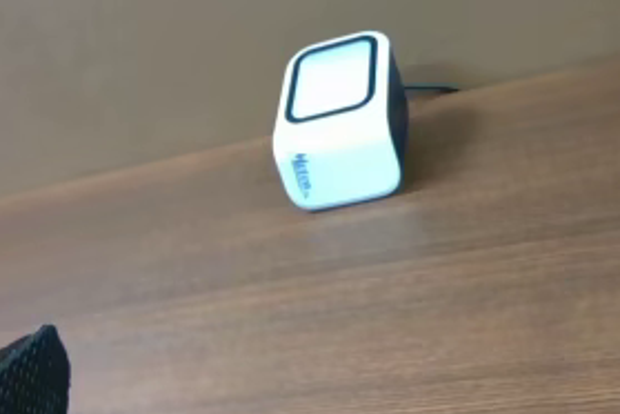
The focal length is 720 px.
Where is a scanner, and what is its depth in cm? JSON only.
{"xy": [341, 125], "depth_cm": 50.6}
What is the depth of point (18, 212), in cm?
71.6
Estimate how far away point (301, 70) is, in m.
0.57
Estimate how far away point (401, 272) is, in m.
0.43
